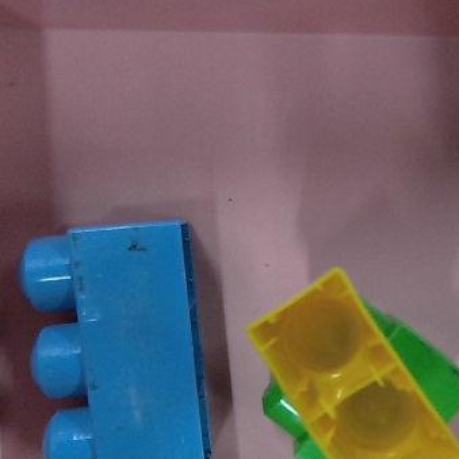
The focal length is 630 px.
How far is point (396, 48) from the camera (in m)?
0.251
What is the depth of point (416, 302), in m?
0.263
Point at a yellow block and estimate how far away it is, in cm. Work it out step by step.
Position in the image: (359, 401)
Edge pixels: (306, 426), (401, 361)
Size in pixels = √((401 − 306)² + (426 − 361)²) = 115 px
Actual size ≈ 3.5 cm
Distance from the camera = focal length × actual size ÷ size in pixels = 630 × 3.5 ÷ 115 = 19.2 cm
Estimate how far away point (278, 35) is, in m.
0.244
